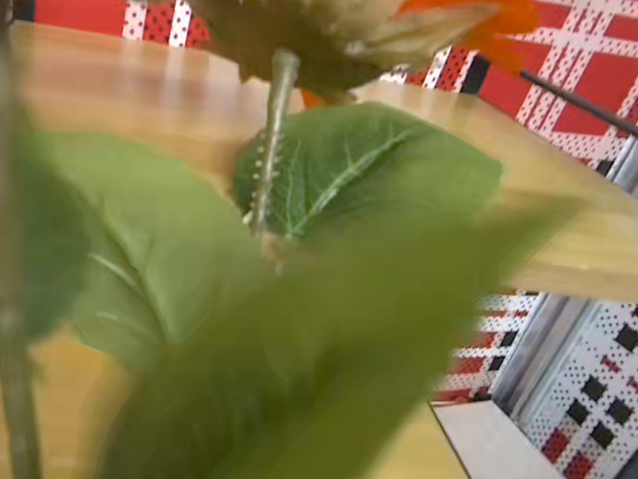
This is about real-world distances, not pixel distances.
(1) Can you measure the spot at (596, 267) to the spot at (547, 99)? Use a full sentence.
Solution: The spot at (596, 267) and the spot at (547, 99) sit about 39.9 cm from each other.
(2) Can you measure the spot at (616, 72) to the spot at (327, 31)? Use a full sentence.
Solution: The spot at (616, 72) and the spot at (327, 31) sit about 52.0 cm from each other.
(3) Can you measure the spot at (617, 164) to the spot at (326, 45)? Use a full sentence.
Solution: The spot at (617, 164) and the spot at (326, 45) sit about 58.6 cm from each other.
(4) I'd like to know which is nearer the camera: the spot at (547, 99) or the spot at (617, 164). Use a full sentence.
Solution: Comparing the spot at (547, 99) with the spot at (617, 164), the nearer to the camera is the spot at (547, 99).
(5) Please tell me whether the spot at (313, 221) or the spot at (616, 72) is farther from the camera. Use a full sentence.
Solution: Between the spot at (313, 221) and the spot at (616, 72), the greater distance from the camera belongs to the spot at (616, 72).
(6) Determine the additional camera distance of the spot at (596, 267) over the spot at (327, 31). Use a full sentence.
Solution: Subtracting the depth of the spot at (327, 31) from that of the spot at (596, 267) gives 6.0 cm.
